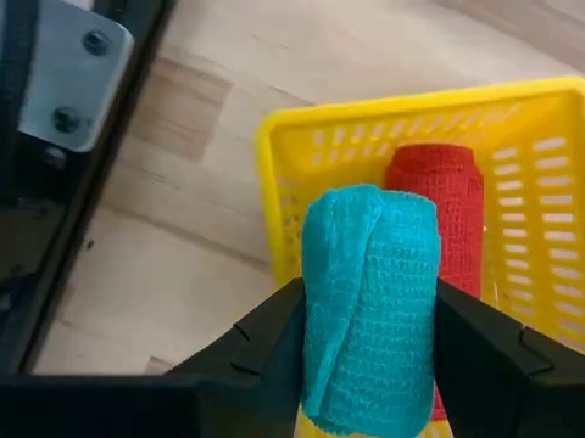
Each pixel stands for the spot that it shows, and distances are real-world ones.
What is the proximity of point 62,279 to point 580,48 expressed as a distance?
255 millimetres

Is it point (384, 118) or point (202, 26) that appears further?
point (202, 26)

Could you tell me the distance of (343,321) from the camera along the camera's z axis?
0.08 meters

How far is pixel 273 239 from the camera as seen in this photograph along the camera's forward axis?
12.5cm

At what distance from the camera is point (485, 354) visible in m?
0.07

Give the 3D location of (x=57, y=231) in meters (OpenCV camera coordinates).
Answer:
(-0.085, 0.005, 0.152)

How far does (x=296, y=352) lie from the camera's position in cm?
8.2

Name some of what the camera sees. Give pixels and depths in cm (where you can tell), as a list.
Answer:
- yellow tray (547, 134): 13.2 cm
- red tape roll (444, 200)
- teal tape roll (372, 303): 8.4 cm

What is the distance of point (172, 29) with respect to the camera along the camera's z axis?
0.18 m

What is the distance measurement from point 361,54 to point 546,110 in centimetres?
8.3

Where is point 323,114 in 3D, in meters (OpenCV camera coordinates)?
(0.010, -0.032, 0.120)

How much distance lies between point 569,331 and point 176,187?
0.17 meters

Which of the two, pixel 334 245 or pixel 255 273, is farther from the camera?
pixel 255 273

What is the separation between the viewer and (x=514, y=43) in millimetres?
174

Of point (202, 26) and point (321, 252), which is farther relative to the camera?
point (202, 26)

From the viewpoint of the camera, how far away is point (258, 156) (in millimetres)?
122

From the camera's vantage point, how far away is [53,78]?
14.7cm

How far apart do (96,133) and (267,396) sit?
126mm
